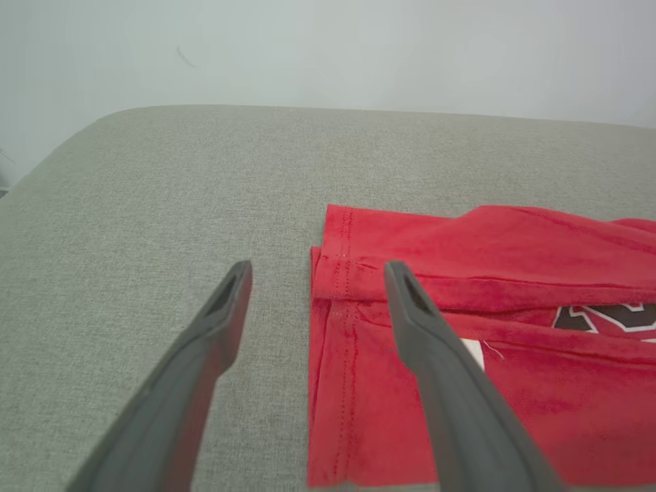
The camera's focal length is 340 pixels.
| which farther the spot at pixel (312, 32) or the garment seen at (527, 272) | the spot at pixel (312, 32) |
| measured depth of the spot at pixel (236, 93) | 22.0 inches |
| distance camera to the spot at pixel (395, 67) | 20.9 inches |
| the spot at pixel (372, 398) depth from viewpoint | 6.2 inches |
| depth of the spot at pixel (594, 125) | 16.3 inches |
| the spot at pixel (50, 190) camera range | 11.0 inches |
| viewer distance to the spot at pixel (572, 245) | 8.3 inches |
